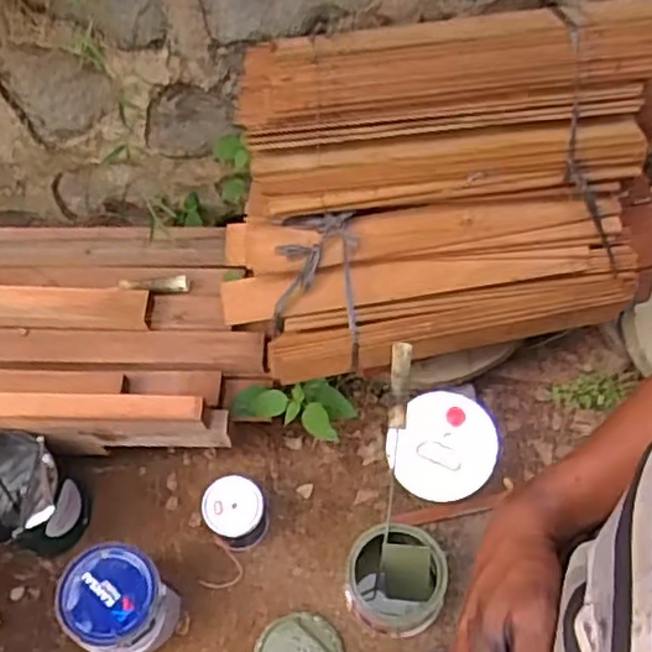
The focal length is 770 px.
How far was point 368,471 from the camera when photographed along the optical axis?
152.9 cm

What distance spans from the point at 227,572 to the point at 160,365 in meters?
0.414

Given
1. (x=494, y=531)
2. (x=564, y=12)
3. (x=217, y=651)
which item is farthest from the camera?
(x=217, y=651)

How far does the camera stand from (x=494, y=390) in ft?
5.225

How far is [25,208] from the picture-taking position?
1.637 m

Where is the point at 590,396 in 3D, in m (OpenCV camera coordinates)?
(0.554, 0.149, 1.592)

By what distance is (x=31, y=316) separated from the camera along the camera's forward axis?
147.8 centimetres

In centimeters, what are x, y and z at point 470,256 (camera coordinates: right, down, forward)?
(24.4, -11.5, 129.8)

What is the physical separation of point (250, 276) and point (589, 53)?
0.637 meters

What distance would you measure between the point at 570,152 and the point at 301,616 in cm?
94.2

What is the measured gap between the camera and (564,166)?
126.5 cm

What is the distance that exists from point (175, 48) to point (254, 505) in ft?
2.593

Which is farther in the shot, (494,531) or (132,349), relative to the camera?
(132,349)

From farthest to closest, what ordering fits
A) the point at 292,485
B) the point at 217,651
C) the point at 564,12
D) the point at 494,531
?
the point at 292,485, the point at 217,651, the point at 564,12, the point at 494,531

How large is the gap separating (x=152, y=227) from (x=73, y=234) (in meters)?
0.157

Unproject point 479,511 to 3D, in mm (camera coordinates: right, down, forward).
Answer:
(297, 360, 1461)

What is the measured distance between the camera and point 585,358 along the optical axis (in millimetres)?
1598

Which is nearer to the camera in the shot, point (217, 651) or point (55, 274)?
point (217, 651)

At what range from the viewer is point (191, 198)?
5.343 ft

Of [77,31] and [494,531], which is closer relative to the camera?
[494,531]

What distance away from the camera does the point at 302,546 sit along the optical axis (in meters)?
1.461

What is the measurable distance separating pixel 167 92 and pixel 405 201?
0.465 metres

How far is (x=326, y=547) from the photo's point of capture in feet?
4.794
